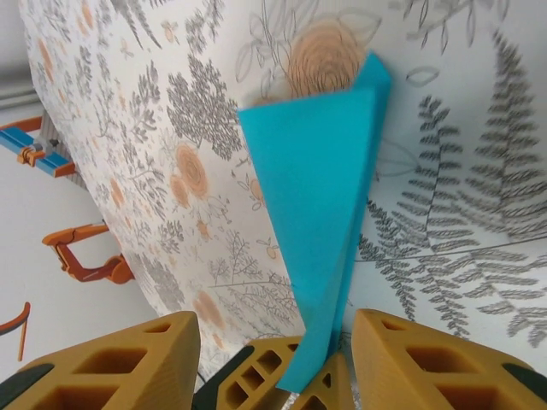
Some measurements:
**Give me the range from the camera to the paper plane at pixel column 325, row 196. I need it in cm. Return JSON.**
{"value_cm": 14.3}

**From the camera's point of view, which is nearer: the point at column 508, row 284 or the point at column 420, row 299? Return JSON.**
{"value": "point at column 508, row 284"}

**What is the depth value of the point at column 527, row 284 (cm)? Return JSON.**
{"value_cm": 9.8}

**how far between the paper plane at pixel column 325, row 196 and the point at column 330, row 251
I need it in cm. Return JSON.**
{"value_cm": 2.8}

**Estimate depth: the point at column 420, row 215. I need it in cm. Return JSON.**
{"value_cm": 11.7}

**Guess how far the point at column 79, row 45 is from the lens. I need it in cm. Return JSON.**
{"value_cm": 32.0}

**So how far away from us is the point at column 301, row 263 in this picture (cm)? Return JSON.**
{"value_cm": 17.9}

**distance camera the point at column 330, row 251
I need it in cm. Return JSON.**
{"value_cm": 15.6}

